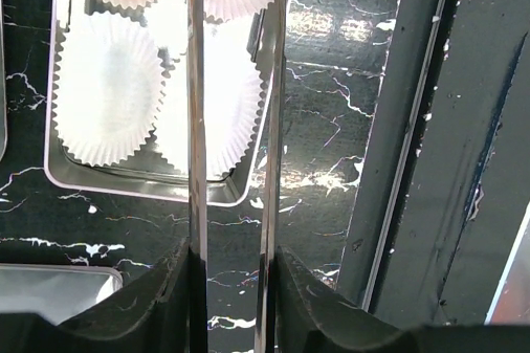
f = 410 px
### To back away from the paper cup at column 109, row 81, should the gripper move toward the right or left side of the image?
Right.

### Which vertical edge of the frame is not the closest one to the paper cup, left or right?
Right.

